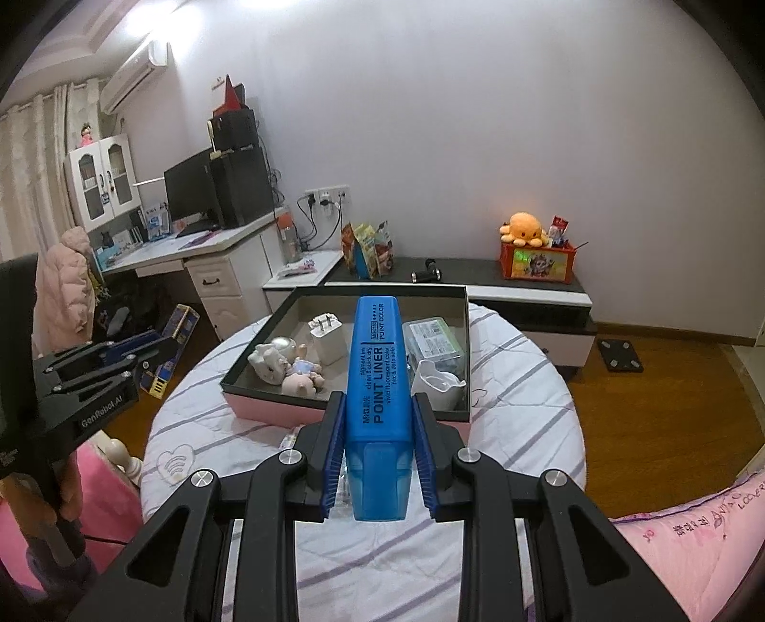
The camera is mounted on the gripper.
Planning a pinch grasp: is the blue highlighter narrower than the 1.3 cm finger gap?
No
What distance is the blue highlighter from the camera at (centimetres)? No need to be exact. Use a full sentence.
Along the camera's viewing axis, the blue highlighter is 10 cm out.
